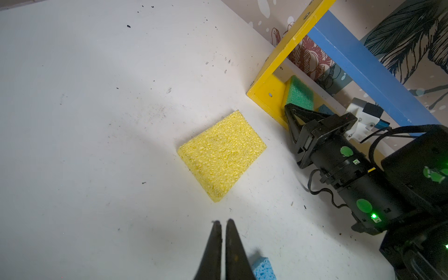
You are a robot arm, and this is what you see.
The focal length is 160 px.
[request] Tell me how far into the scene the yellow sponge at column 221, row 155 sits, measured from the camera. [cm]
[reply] about 20.9 cm
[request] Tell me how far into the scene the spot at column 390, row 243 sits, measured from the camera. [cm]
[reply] about 17.1 cm
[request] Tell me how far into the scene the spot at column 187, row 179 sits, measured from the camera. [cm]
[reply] about 19.0 cm
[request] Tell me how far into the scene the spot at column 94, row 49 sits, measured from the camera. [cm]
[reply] about 20.7 cm
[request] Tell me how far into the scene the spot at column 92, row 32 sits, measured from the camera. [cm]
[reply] about 21.6 cm
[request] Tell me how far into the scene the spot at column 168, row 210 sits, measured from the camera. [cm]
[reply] about 16.7 cm
